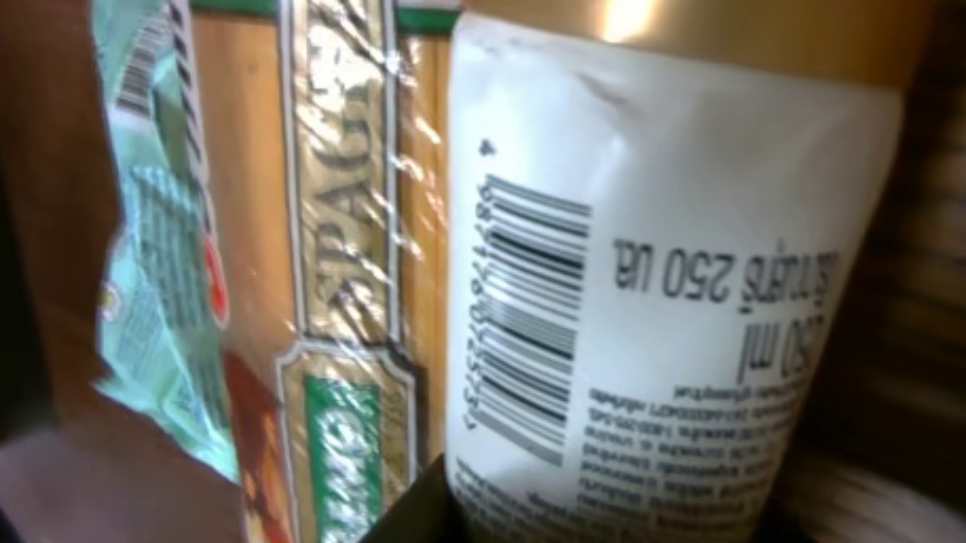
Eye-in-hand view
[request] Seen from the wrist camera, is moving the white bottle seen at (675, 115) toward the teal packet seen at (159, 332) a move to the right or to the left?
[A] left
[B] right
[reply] A
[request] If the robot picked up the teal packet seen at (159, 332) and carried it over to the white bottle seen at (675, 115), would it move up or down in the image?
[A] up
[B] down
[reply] A
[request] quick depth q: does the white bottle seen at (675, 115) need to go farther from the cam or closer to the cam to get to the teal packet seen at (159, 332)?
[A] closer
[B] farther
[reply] B
